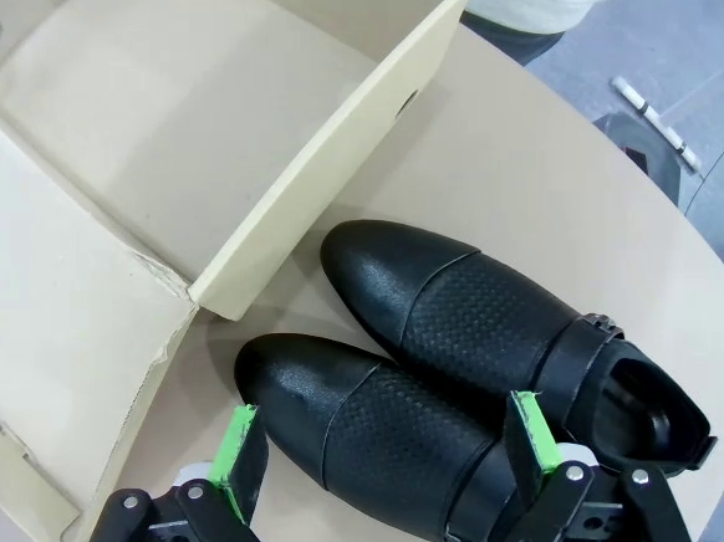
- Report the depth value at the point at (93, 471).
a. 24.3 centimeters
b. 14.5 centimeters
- a
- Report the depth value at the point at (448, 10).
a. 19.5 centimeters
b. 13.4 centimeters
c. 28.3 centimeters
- a
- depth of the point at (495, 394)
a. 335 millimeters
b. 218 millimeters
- b
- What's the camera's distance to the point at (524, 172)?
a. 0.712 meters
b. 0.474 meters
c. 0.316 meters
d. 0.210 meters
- c
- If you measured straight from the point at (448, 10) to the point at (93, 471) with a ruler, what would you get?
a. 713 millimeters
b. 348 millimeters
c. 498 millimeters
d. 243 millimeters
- b
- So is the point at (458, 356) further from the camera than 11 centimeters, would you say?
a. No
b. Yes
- b
